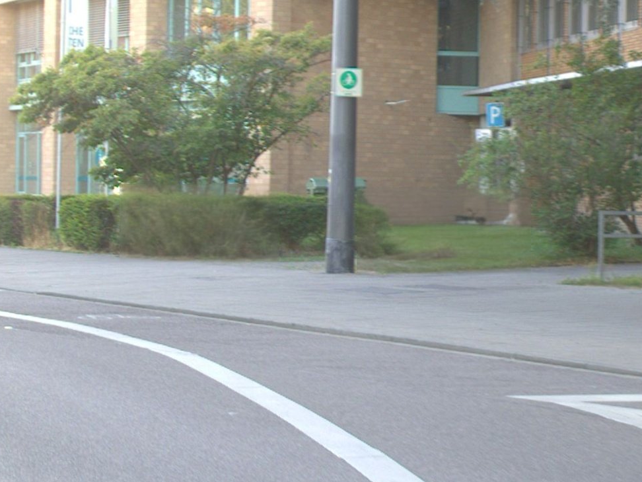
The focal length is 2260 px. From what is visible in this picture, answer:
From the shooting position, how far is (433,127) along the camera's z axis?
61.1 meters

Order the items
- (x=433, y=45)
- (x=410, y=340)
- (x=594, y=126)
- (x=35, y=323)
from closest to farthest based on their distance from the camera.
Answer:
1. (x=410, y=340)
2. (x=35, y=323)
3. (x=594, y=126)
4. (x=433, y=45)

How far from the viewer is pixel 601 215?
118 feet

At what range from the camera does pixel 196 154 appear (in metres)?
43.1

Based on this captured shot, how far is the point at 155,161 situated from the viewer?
44.7 m

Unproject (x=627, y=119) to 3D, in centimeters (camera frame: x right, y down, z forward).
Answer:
(494, -194, 3636)

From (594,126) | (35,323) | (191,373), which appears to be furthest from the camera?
(594,126)

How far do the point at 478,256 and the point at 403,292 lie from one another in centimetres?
746

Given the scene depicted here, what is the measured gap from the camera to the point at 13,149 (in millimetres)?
76062

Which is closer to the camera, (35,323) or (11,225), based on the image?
(35,323)

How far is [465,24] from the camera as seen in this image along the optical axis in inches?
2692

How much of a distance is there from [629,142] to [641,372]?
61.8ft

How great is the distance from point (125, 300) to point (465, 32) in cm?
4272

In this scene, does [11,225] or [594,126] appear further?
[11,225]

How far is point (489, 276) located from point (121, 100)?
12.1m

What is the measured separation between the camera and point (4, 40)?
252 ft

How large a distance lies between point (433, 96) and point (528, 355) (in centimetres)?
4214

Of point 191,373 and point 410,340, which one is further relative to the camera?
point 410,340

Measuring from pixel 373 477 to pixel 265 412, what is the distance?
3262 millimetres

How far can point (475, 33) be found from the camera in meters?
67.2

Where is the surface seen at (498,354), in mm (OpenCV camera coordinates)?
(1512, 964, 19329)

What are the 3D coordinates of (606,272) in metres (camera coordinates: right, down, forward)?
(3.79, 0.42, 29.97)

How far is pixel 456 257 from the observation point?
113 ft
